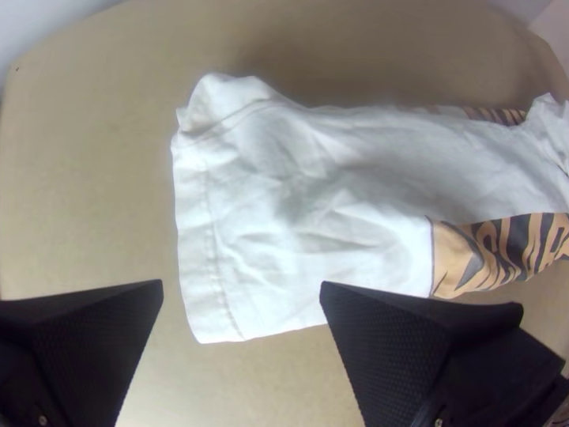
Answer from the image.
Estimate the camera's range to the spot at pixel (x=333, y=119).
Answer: about 158 mm
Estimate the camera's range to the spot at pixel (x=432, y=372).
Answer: about 47 mm
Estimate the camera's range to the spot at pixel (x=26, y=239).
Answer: about 168 mm
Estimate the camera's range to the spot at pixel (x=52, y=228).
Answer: about 173 mm
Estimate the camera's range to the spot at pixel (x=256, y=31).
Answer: about 218 mm
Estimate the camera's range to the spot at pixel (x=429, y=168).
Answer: about 175 mm
